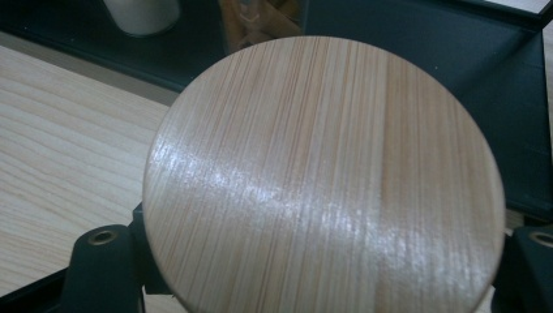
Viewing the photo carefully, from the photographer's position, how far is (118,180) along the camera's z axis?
189 millimetres

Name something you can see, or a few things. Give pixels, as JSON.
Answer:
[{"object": "round wooden lid", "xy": [325, 172]}]

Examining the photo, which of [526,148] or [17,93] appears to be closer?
[526,148]

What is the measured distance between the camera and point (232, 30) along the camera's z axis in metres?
0.193

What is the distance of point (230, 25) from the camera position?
0.623 ft

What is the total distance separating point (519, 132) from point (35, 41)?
0.379m

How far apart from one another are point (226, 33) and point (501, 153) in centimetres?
20.7

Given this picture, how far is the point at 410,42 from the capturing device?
238 mm

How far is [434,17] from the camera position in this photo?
253 millimetres

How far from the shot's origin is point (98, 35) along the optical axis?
0.763 feet

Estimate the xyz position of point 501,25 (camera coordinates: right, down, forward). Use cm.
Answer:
(20.2, -11.7, 25.2)

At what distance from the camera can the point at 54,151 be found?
0.198 meters

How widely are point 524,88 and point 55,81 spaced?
372 millimetres

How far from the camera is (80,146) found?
0.200 m

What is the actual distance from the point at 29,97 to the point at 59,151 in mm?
62

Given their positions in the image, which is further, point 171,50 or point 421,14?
point 421,14

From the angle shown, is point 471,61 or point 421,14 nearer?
point 471,61

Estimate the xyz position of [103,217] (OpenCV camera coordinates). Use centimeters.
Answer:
(-10.9, 3.9, 17.8)
